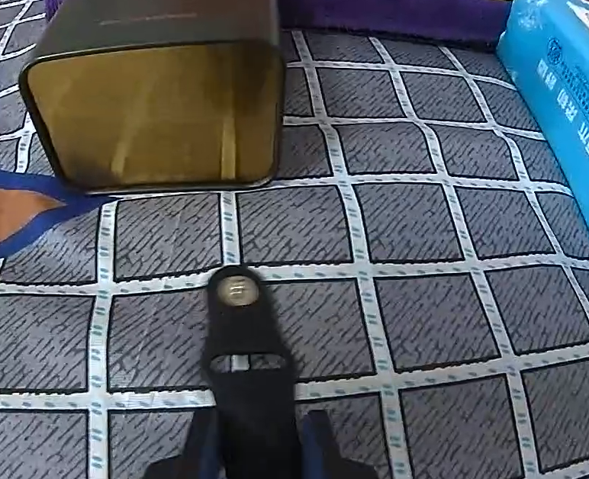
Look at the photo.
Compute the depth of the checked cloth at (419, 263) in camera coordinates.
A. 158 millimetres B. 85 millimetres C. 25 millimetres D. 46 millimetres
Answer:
A.
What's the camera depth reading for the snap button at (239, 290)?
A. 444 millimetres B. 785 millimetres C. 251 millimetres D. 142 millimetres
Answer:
D.
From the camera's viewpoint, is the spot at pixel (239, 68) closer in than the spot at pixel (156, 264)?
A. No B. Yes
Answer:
B.
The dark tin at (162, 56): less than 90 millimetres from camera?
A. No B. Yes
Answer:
A.
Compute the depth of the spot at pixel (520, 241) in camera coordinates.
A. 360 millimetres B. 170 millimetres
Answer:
B.
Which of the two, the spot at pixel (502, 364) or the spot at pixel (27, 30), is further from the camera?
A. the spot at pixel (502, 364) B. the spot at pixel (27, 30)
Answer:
B.
